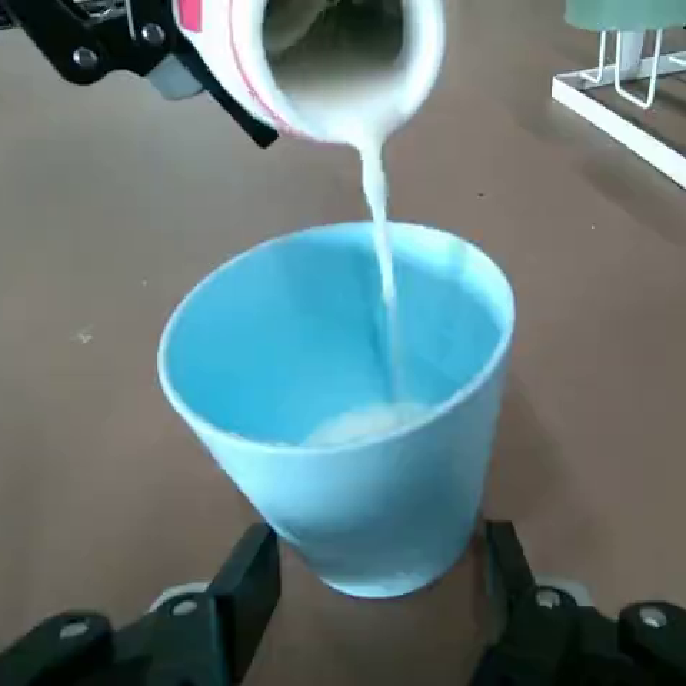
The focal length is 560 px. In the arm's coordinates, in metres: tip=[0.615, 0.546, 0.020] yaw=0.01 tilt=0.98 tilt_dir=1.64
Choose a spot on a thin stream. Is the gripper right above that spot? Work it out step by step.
Thin stream: at (386, 269)
Going straight down, the gripper lands at: (392, 563)
Offset right in the picture ≈ 0.007 m
Offset up in the picture ≈ 0.036 m
Picture right, in the arm's axes = (cos(yaw), sin(yaw)) = (cos(0.01), sin(0.01)) = (1.000, 0.010)
Picture up, in the arm's axes = (-sin(yaw), cos(yaw)) = (-0.010, 1.000)
Move = offset right × picture right + offset up × picture up = 0.007 × (1.000, 0.010) + 0.036 × (-0.010, 1.000) = (0.007, 0.036) m
Goal = tip + move = (0.615, 0.546) + (0.007, 0.036) = (0.622, 0.582) m
Length of the move = √(0.007² + 0.036²) = 0.037 m
Lined up (within 0.02 m)? 0.037 ≥ 0.02, so no
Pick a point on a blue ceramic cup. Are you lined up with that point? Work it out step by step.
Blue ceramic cup: at (340, 408)
Going straight down, the gripper lands at: (392, 563)
Offset right in the picture ≈ -0.014 m
Offset up in the picture ≈ 0.037 m
Picture right, in the arm's axes = (cos(yaw), sin(yaw)) = (cos(0.01), sin(0.01)) = (1.000, 0.010)
Picture up, in the arm's axes = (-sin(yaw), cos(yaw)) = (-0.010, 1.000)
Move = offset right × picture right + offset up × picture up = -0.014 × (1.000, 0.010) + 0.037 × (-0.010, 1.000) = (-0.014, 0.037) m
Goal = tip + move = (0.615, 0.546) + (-0.014, 0.037) = (0.601, 0.583) m
Length of the move = √((-0.014)² + 0.037²) = 0.040 m
Lined up (within 0.02 m)? 0.040 ≥ 0.02, so no
